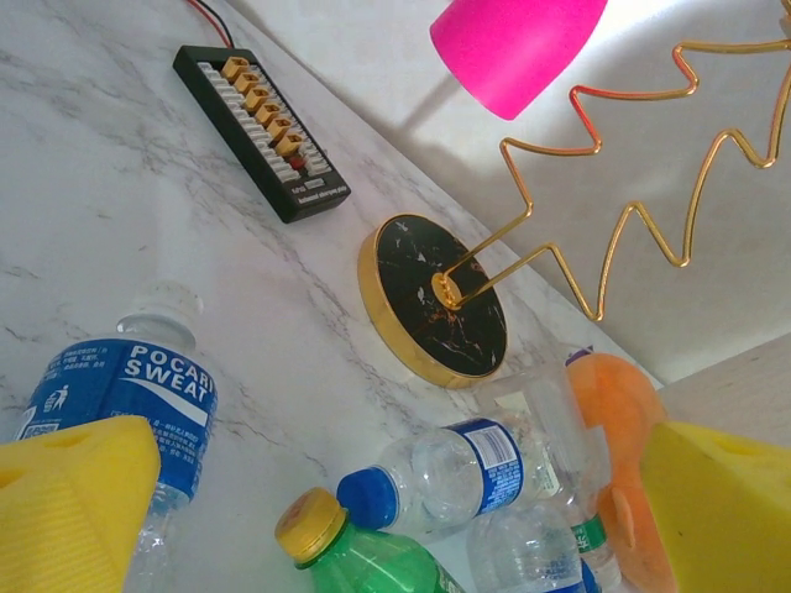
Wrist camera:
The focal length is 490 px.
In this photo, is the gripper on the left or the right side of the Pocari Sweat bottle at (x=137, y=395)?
right

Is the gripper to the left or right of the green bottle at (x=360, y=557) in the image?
right

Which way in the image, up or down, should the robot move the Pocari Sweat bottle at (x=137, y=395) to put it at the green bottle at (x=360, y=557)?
down

